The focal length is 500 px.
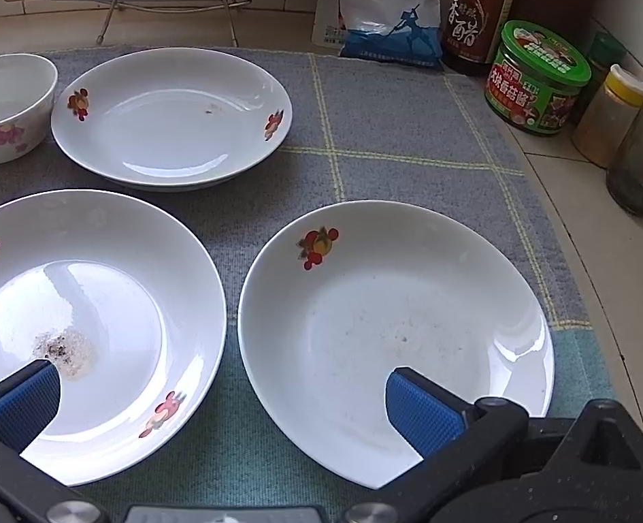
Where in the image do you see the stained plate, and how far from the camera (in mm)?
(62, 322), 255 mm

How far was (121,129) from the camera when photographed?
36.8 centimetres

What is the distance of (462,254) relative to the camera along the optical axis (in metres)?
0.319

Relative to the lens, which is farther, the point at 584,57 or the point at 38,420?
the point at 584,57

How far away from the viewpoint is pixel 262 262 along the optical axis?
0.903ft

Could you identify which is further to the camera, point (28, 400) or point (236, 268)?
point (236, 268)

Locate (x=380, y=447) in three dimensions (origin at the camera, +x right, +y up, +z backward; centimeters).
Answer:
(3.3, -9.5, -24.8)

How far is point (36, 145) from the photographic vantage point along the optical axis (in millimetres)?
333

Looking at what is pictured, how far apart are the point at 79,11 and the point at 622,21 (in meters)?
0.648

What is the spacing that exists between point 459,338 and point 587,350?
107mm

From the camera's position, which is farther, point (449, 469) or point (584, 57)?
point (584, 57)

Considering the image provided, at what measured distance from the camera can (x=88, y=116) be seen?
361 mm

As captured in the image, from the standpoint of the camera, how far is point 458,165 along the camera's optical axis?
418 millimetres

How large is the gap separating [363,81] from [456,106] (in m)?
0.097

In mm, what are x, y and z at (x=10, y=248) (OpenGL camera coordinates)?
(-187, 8, -266)

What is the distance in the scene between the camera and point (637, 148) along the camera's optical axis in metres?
0.405

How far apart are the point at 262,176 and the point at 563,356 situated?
250mm

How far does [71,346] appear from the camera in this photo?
247mm

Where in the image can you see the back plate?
(174, 118)
